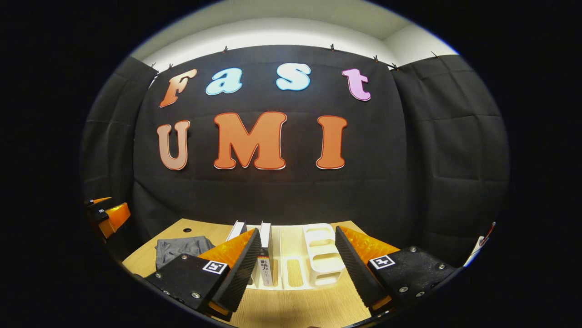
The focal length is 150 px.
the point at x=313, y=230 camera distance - 45.3 cm
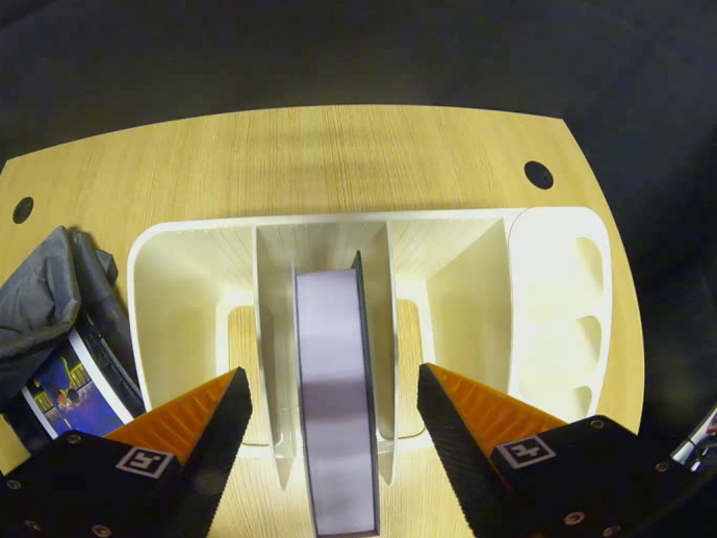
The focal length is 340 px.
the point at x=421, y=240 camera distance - 23.5 cm
